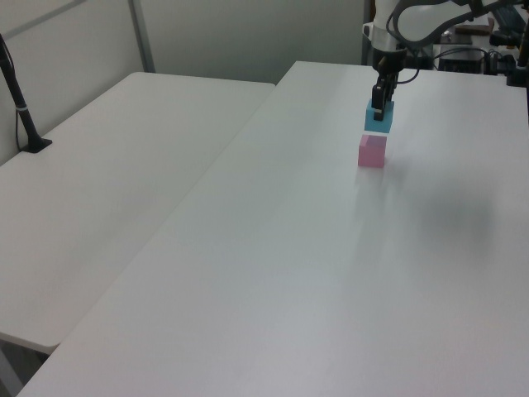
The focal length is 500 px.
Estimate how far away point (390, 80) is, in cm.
118.2
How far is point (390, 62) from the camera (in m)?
1.136
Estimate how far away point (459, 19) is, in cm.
92.4
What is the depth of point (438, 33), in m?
0.957
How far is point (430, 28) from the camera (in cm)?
95.1
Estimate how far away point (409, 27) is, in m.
0.964
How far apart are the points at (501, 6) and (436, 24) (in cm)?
11.1
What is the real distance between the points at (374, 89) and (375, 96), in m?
0.018
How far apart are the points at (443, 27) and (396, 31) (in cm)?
9.1
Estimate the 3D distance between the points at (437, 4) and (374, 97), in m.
0.280
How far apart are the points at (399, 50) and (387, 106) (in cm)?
19.1
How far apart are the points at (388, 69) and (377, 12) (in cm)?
12.7
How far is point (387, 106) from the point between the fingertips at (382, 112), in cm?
2.9
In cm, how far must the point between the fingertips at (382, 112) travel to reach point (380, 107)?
7.9
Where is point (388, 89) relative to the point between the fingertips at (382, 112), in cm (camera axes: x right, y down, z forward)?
-0.4, -4.2, -7.4
